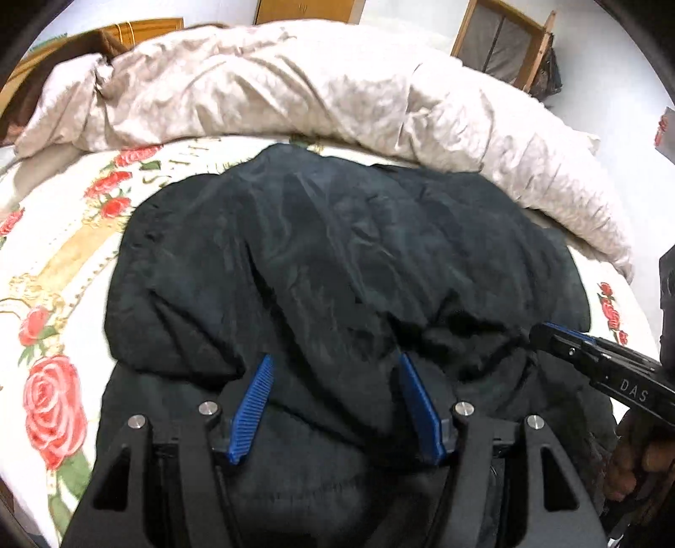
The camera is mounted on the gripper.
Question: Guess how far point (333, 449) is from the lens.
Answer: 11.4 cm

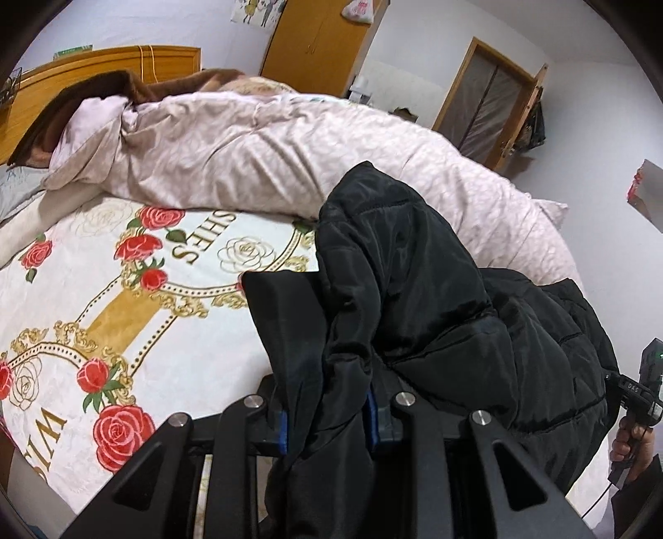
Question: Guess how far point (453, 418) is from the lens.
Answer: 6.9 cm

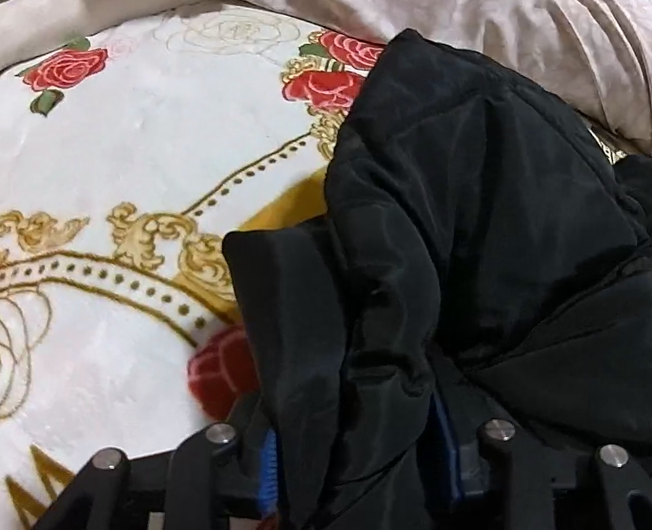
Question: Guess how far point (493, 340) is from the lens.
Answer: 11.9 cm

